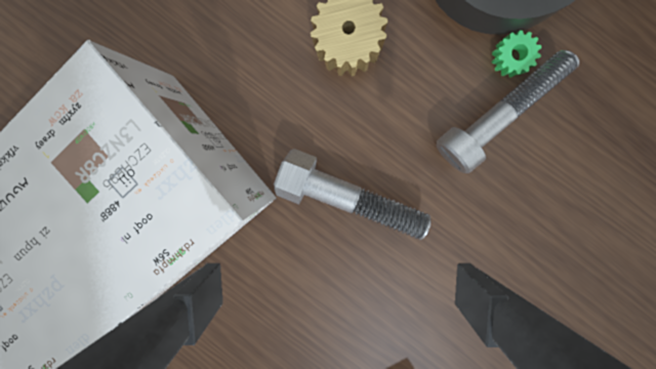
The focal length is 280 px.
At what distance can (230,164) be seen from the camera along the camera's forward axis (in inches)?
7.39

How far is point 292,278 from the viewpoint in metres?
0.228

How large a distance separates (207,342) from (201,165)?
0.172 metres

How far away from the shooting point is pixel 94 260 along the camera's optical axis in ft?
0.516

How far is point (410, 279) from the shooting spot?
0.727 feet

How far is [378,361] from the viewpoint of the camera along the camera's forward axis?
9.13 inches

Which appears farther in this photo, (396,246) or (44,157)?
(396,246)

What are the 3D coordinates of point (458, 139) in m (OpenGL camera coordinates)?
(0.083, 0.028, -0.180)

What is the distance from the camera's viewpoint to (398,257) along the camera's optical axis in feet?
0.722

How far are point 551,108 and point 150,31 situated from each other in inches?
11.67

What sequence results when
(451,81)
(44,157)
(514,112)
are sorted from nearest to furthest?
(44,157) → (514,112) → (451,81)

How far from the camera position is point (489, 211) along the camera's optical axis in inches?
8.32

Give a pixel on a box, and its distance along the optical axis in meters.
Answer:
(108, 202), 0.153 meters

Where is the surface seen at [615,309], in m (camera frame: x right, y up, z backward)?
(0.216, -0.094, -0.214)

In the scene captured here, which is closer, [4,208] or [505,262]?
[4,208]

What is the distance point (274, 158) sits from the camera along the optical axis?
0.217 metres

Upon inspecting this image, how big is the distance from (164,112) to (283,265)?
5.42 inches

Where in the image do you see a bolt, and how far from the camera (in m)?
(345,196), 0.192 m

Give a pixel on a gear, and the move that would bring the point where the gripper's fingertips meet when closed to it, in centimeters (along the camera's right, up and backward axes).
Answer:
(352, 44), offset (1.1, 13.1, -6.4)

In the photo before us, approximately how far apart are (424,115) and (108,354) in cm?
20.6
